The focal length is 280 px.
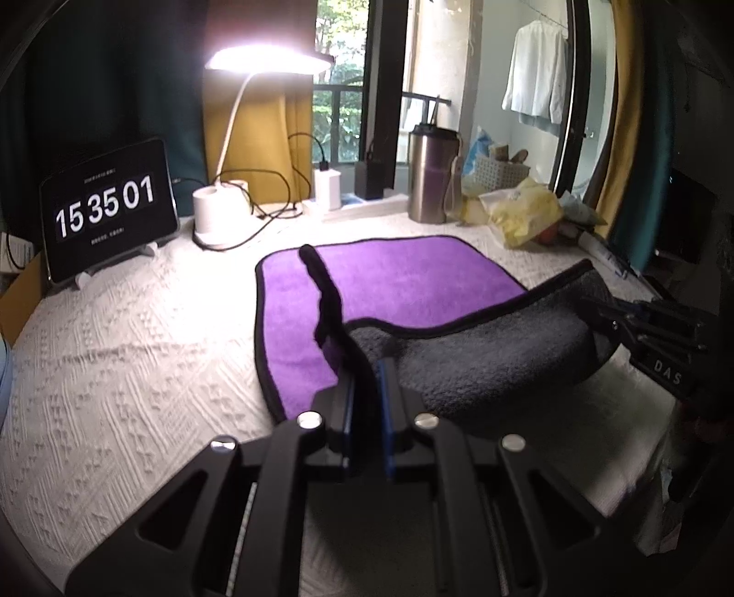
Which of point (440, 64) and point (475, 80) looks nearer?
point (475, 80)

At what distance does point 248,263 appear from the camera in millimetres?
323

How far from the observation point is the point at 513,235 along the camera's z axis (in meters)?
0.390

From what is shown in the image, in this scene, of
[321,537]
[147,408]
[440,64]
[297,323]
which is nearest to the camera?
[321,537]

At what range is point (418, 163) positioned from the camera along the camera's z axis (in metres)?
0.406

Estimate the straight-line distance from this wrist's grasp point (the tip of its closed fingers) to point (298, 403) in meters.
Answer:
0.073

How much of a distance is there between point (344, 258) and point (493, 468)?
0.981 ft

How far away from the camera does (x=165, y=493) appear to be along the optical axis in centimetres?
4.2

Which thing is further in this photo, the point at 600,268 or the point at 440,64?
the point at 440,64

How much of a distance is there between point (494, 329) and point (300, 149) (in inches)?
16.25

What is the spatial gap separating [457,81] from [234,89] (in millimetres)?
2252

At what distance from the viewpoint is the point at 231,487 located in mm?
53

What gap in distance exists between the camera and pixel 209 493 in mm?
46

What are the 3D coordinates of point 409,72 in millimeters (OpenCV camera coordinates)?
(449, -2227, 2107)

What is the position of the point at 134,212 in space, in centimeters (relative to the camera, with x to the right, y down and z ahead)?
(-35.2, -13.0, 30.9)

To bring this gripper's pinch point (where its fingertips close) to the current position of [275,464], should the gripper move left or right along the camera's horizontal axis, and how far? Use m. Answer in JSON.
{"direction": "left", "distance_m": 0.022}

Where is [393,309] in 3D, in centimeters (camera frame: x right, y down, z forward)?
(2.8, 1.1, 26.5)

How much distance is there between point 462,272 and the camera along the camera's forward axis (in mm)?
327

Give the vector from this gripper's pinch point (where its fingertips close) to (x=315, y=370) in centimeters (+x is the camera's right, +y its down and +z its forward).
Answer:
(-3.6, 1.9, 7.1)

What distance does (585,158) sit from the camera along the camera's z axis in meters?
1.378

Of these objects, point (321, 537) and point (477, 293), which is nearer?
point (321, 537)

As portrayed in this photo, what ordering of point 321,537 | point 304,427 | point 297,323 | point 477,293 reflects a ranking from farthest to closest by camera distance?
point 477,293 > point 297,323 > point 321,537 > point 304,427

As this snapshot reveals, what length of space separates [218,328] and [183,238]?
23.9 centimetres

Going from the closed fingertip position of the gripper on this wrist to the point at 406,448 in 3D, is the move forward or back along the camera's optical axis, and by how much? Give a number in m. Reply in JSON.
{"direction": "back", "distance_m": 0.061}

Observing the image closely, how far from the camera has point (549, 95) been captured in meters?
1.088

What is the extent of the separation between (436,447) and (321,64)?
37.3 centimetres

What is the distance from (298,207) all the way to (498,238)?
0.340 m
